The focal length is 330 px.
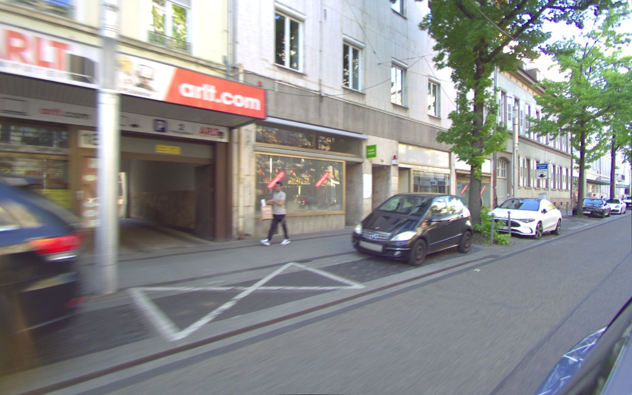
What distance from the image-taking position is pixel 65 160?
24.1 ft

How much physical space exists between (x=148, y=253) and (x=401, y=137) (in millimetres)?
11900

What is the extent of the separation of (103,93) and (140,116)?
135 inches

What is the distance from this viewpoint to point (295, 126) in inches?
486

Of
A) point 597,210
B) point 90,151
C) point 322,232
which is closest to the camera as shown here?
point 90,151

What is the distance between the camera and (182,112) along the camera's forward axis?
26.1 ft

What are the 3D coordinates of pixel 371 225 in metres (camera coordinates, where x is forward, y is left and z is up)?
(7.84, -1.44, -0.73)

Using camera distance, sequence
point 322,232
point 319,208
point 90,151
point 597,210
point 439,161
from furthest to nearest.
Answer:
1. point 597,210
2. point 439,161
3. point 319,208
4. point 322,232
5. point 90,151

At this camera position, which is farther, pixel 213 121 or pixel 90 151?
pixel 213 121

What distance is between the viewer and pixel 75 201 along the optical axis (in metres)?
3.18

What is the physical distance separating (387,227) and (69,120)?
7.39 metres

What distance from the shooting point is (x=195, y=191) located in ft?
34.9

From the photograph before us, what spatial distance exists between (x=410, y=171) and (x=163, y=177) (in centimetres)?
1136

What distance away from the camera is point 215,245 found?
8.80 metres

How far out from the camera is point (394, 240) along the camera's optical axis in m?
7.32

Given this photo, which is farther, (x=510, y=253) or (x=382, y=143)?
(x=382, y=143)

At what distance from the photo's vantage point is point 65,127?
24.3 feet

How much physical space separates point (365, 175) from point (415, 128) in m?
4.48

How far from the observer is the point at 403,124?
1551 cm

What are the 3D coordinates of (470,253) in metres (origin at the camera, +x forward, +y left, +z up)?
(8.81, -4.28, -1.54)

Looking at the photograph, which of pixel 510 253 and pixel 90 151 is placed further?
pixel 510 253

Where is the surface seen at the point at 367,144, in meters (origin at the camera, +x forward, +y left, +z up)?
(13.80, -2.37, 2.00)

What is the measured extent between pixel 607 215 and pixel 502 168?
24.7 ft
